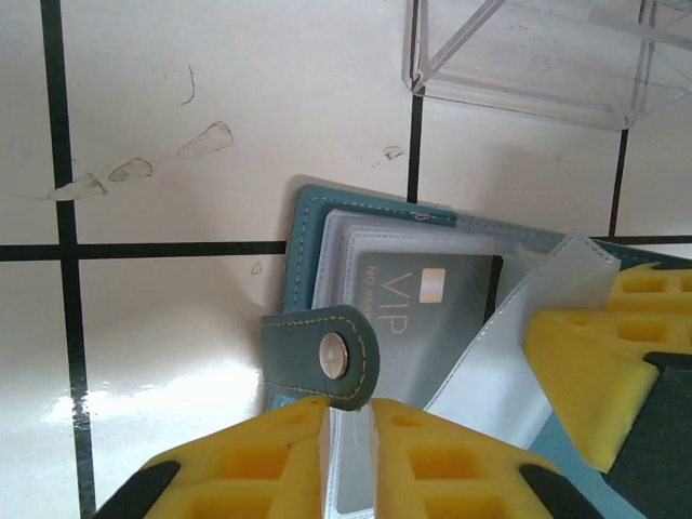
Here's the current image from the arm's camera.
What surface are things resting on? They are on a glossy white tiled surface with dark grout lines.
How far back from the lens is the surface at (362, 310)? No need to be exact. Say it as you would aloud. thirteen centimetres
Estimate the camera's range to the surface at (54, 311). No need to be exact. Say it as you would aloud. eleven centimetres
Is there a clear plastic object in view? Yes, at the top right.
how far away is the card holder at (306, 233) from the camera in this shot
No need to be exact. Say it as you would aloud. thirteen centimetres
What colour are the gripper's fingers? Yellow
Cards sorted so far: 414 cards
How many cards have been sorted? 414 cards
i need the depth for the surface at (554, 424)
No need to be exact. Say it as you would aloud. fifteen centimetres
